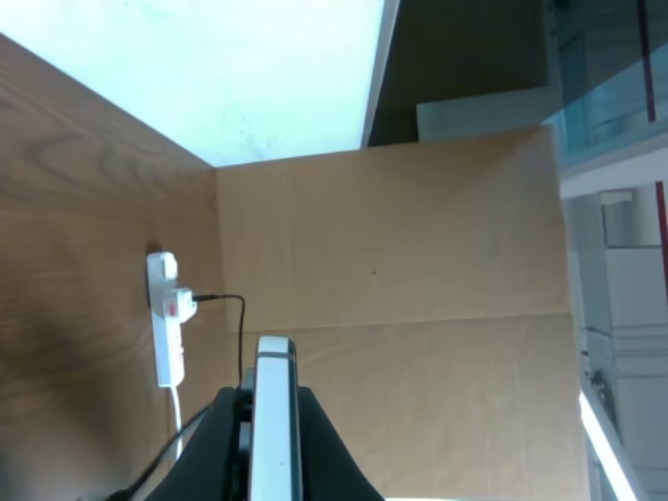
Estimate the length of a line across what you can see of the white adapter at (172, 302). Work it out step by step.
Actual span ~ 20.8 cm
Edge pixels: (167, 252), (180, 381)
Span in the image = sqrt((180 - 167)**2 + (381 - 252)**2) = 130 px
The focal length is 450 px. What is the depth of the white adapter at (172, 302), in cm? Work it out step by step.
Depth = focal length * actual span / span in the image = 450 * 20.8 / 130 = 72.0 cm
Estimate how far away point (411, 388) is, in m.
1.023
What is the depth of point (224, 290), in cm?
111.6
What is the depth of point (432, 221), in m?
1.015
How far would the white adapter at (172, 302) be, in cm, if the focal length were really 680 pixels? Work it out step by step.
Depth = focal length * actual span / span in the image = 680 * 20.8 / 130 = 108.8 cm
